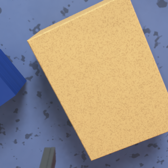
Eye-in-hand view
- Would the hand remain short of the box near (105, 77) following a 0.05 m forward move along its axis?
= Yes.
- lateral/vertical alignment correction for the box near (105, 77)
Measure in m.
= left: 0.003; up: 0.006
